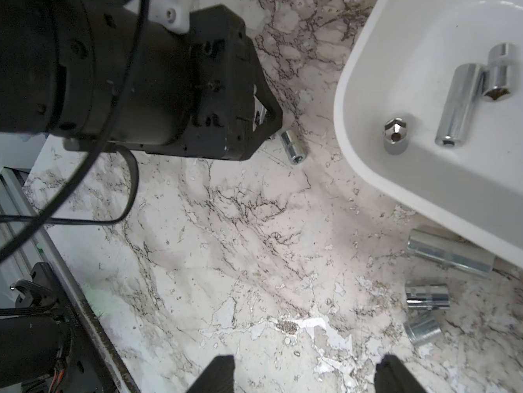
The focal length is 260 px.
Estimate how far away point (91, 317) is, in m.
0.304
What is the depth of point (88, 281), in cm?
31.6
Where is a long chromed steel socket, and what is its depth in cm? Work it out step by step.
Position in the image: (464, 93)
Edges: (446, 100), (473, 109)
Size in pixels = sqrt((473 - 446)^2 + (109 - 100)^2) = 28 px
Real size ≈ 1.7 cm
Depth = focal length * real size / size in pixels = 260 * 1.7 / 28 = 15.8 cm
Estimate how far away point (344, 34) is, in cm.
22.2
